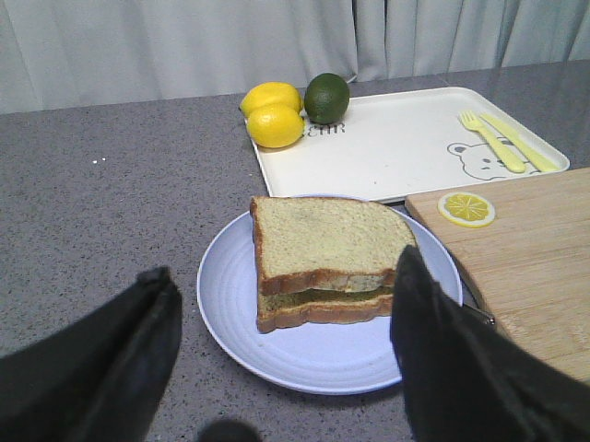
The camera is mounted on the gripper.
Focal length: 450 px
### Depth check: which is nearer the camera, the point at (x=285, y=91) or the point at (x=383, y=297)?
the point at (x=383, y=297)

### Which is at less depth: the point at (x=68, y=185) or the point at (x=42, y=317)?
the point at (x=42, y=317)

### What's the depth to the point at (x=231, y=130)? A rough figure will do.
669 millimetres

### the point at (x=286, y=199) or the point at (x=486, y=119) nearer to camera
the point at (x=286, y=199)

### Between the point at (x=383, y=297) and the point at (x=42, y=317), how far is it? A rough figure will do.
295 millimetres

